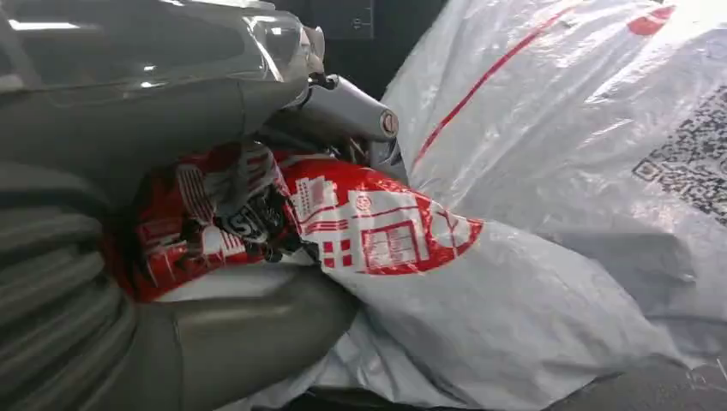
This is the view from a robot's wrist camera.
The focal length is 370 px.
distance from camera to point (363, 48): 9.4in
